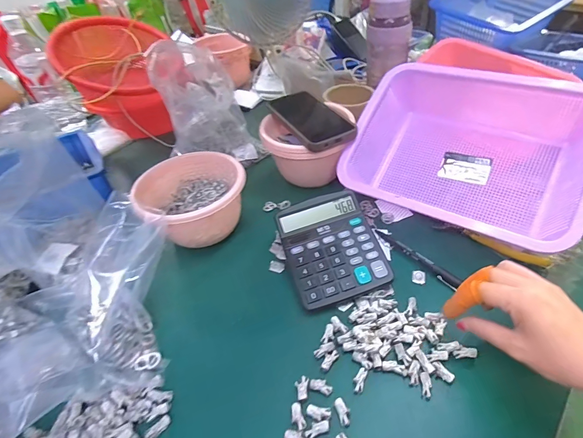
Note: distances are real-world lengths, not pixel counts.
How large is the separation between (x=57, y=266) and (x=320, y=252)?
13.39 inches

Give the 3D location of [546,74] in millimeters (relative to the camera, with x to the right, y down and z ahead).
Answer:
(419, -237, 522)

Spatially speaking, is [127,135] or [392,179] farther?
[127,135]

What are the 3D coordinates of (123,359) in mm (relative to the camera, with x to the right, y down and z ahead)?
(-174, 148, 373)

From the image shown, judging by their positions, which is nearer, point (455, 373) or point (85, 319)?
point (455, 373)

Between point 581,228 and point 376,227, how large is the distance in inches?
9.30

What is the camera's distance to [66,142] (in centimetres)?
64.1

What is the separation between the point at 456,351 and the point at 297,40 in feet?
2.521

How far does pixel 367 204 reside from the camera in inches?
20.54

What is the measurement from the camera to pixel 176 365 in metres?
0.372

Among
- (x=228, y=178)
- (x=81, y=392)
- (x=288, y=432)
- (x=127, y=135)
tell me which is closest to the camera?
(x=288, y=432)

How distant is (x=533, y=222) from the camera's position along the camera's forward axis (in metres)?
0.425

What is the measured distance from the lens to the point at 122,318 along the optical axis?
401 millimetres

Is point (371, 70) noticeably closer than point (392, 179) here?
No

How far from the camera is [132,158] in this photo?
741 mm

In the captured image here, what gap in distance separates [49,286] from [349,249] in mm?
377

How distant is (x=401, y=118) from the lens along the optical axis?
0.549 m

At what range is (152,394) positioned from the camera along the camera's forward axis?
13.86 inches

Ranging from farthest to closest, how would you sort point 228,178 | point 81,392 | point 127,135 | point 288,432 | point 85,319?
point 127,135 → point 228,178 → point 85,319 → point 81,392 → point 288,432

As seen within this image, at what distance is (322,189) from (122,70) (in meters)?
0.414

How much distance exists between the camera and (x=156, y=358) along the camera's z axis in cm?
38.2

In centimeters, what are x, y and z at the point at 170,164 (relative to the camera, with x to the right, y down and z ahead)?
(-17.6, -8.1, 52.1)

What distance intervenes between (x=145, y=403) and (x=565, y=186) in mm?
532
